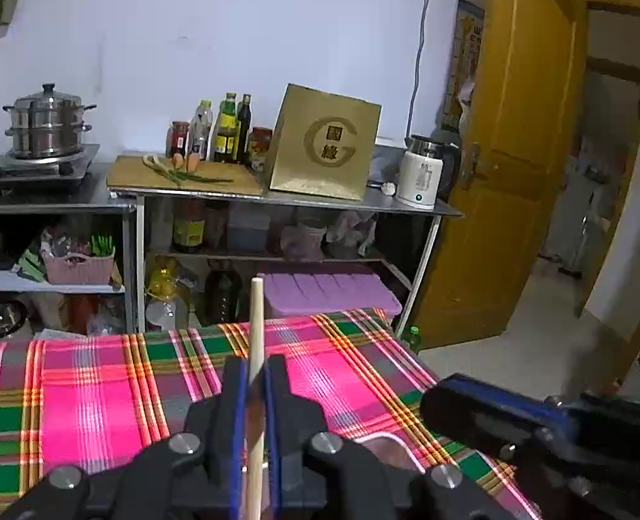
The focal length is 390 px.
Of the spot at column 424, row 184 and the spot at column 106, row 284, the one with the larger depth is the spot at column 424, row 184.
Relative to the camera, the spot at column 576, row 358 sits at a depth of 80.4 in.
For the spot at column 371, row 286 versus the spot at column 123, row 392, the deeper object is the spot at column 371, row 286.
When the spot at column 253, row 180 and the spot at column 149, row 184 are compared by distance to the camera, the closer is the spot at column 149, row 184.
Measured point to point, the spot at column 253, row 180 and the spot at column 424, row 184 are 22.6 in apart.
